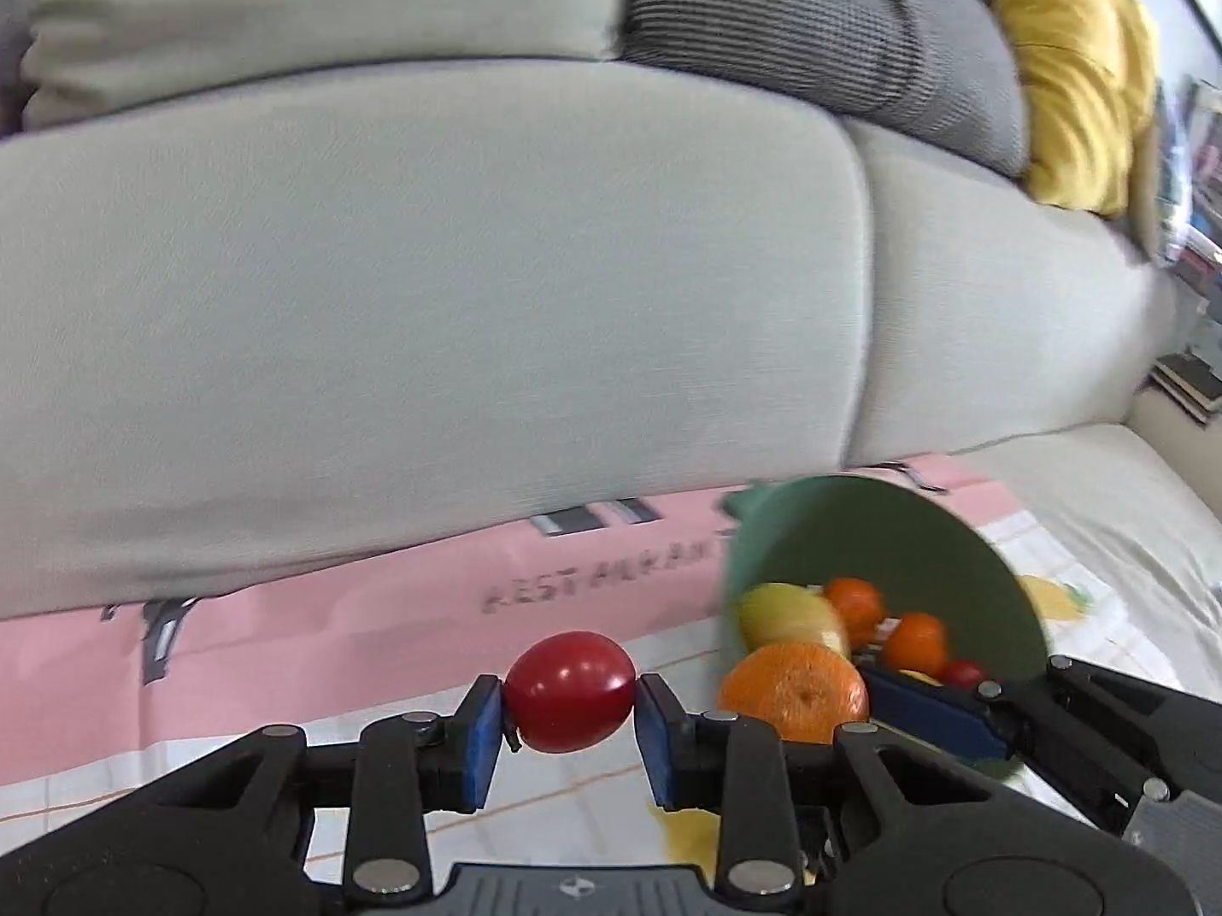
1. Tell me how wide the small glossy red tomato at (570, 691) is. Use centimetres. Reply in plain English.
The real-world width of the small glossy red tomato at (570, 691) is close to 3.0 centimetres.
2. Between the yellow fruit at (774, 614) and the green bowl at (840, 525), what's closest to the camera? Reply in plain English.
Between the yellow fruit at (774, 614) and the green bowl at (840, 525), the one closer to the camera is the yellow fruit.
